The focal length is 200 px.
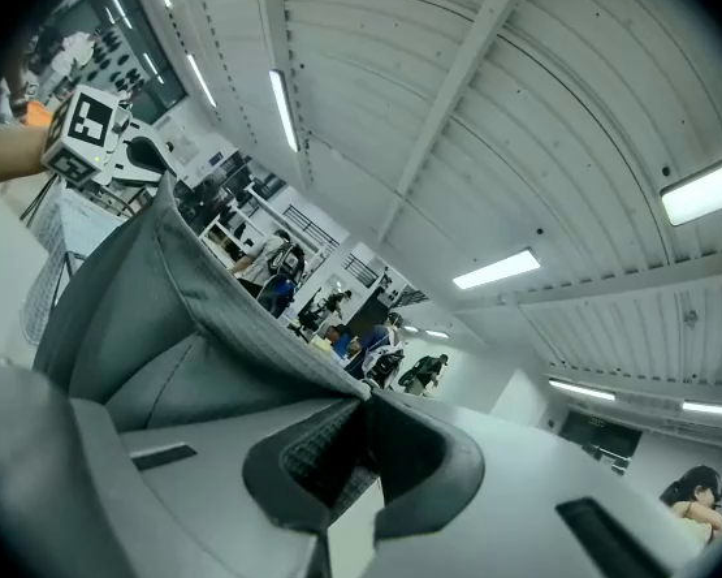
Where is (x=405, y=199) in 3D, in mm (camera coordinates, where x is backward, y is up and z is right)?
(-2279, 1110, 539)

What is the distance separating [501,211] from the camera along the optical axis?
1.565m

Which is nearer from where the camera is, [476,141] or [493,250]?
[476,141]

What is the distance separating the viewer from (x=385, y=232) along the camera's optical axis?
3232 millimetres

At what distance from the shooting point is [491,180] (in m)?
1.408

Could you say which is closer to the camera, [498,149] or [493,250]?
[498,149]

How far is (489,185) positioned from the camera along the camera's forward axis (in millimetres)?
1456

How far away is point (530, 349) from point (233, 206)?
19.771 ft

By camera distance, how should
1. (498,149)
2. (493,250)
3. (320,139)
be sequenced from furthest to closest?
(320,139) > (493,250) > (498,149)

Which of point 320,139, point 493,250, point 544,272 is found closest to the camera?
point 544,272

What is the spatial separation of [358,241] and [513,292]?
2810 mm

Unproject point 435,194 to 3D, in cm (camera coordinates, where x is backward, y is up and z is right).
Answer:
(-201.7, 107.8, 83.0)

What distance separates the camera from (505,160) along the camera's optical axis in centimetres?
117.5

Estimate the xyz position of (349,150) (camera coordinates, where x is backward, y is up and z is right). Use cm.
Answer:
(-232.8, 185.7, -17.4)

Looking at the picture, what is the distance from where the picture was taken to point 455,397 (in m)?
3.430

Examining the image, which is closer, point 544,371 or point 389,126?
point 389,126

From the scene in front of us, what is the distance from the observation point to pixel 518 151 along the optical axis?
1039mm

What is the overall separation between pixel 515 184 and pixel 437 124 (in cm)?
80.8

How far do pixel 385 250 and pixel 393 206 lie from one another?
1314 mm

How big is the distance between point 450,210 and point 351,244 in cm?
213.6

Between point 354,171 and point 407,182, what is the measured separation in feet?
3.563

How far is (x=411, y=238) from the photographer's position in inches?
120.40

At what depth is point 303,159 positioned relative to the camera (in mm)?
3028
